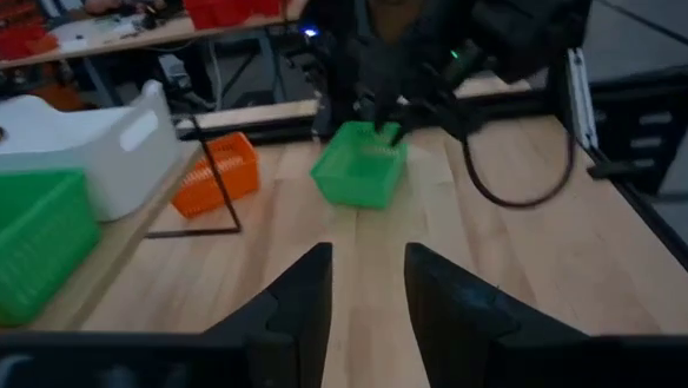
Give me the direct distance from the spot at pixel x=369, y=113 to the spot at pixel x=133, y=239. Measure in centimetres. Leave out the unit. 46.6
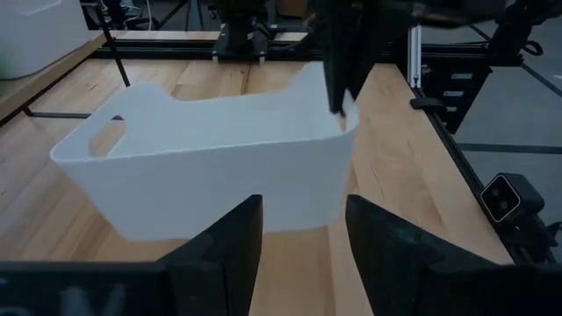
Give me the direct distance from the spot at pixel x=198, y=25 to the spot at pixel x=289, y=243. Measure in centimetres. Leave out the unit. 273.5
